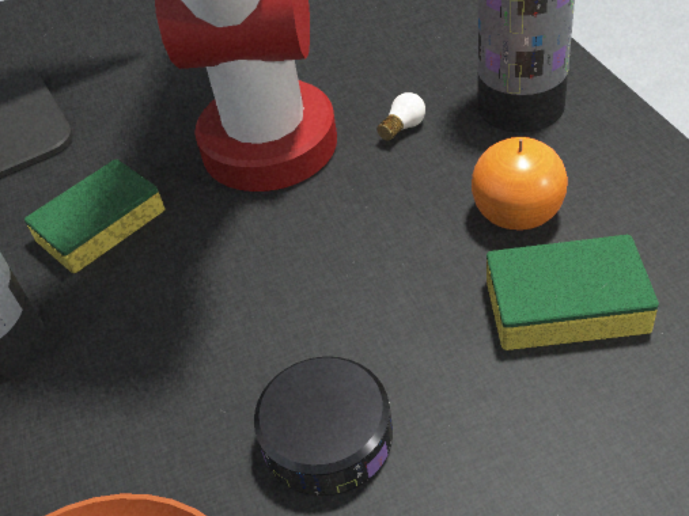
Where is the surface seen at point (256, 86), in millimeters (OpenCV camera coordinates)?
(-69, -135, 667)

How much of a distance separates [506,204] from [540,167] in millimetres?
35

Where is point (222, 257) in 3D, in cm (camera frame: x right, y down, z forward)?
(-9.7, -0.1, 67.2)

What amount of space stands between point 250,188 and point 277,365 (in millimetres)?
181

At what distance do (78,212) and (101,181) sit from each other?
0.038 meters

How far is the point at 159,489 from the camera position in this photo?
0.540 meters

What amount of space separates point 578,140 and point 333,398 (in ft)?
1.095

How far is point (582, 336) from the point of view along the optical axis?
0.572m

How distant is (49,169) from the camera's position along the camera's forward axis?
77.3cm

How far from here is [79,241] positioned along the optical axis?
2.179 ft

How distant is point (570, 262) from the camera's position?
1.921ft

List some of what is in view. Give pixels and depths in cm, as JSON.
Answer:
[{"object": "can", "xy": [324, 425], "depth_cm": 51.6}, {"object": "bulb", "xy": [402, 116], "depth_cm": 73.0}, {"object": "sponge", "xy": [570, 292], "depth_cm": 56.8}]

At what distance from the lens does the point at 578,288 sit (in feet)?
1.868

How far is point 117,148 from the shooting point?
78.2 cm

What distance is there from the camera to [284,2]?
1.979 feet
